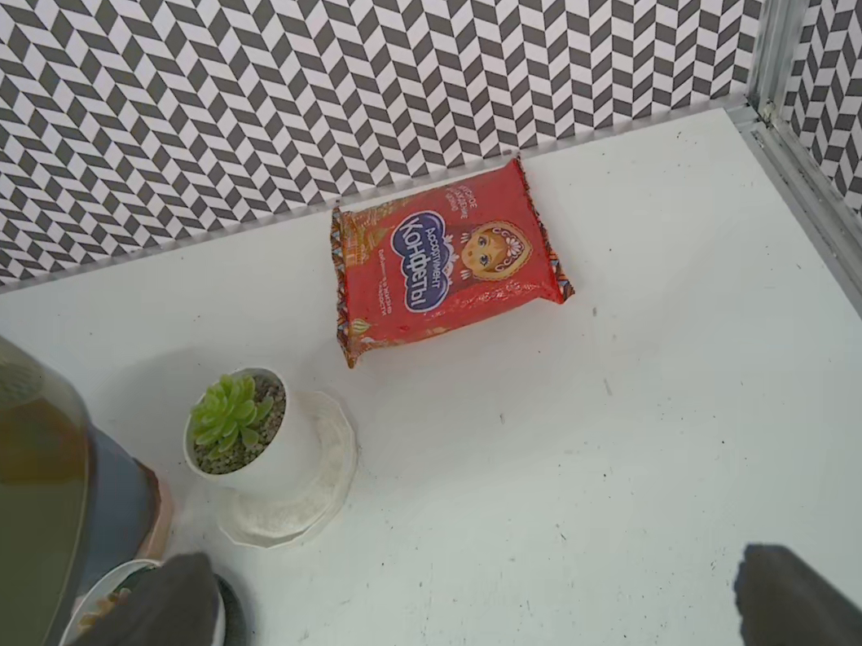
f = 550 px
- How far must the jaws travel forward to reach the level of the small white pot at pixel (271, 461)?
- Close to 249 mm.
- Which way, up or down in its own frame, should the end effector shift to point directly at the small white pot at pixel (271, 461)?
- In the gripper frame, the vertical direction toward the small white pot at pixel (271, 461) is down.
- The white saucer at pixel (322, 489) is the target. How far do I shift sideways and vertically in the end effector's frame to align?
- Aligning the claw with the white saucer at pixel (322, 489) in the gripper frame takes 95 mm left and 291 mm down.
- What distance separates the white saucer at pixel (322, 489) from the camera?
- Roughly 469 mm from the viewpoint.
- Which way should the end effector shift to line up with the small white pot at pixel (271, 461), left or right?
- Looks like left.
